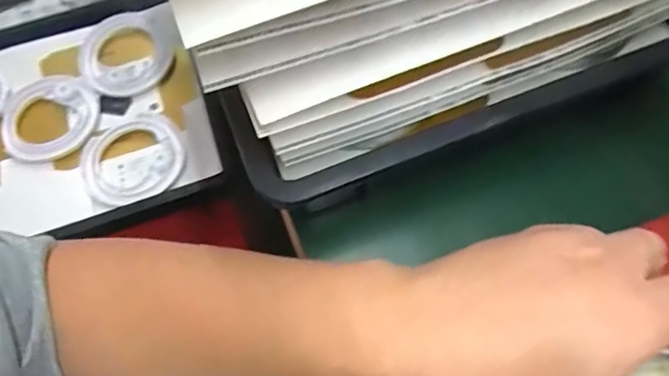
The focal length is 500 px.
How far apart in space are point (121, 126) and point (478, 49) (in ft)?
1.763

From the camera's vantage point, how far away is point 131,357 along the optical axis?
0.272 metres

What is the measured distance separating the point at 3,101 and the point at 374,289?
691 mm

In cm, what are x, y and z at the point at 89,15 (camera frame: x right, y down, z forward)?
(-36.6, -25.8, 75.2)

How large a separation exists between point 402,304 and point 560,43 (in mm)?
216

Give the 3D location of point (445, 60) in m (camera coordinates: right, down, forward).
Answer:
(0.063, -0.073, 0.286)

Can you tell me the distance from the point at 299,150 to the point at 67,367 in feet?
0.590

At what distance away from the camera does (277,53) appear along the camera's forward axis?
0.802ft

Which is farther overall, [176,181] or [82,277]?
[176,181]

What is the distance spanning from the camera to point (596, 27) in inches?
12.45

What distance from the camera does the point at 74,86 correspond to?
2.307 feet

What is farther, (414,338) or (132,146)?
(132,146)

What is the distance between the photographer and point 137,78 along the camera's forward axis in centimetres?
70.7

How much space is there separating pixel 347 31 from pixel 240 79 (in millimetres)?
58

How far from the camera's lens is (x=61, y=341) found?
27.5 cm

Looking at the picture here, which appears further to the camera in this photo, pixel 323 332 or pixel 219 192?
pixel 219 192

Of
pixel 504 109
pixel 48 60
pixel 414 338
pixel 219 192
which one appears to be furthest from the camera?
pixel 48 60

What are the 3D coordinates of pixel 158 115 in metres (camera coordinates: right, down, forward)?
(-0.241, -0.100, 0.689)

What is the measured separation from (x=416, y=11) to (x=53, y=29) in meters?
0.692

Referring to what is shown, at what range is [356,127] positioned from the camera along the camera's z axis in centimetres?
31.4

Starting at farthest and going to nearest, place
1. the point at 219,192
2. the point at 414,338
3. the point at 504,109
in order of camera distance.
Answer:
the point at 219,192, the point at 504,109, the point at 414,338

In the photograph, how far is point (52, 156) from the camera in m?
0.667

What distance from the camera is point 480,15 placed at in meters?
0.269
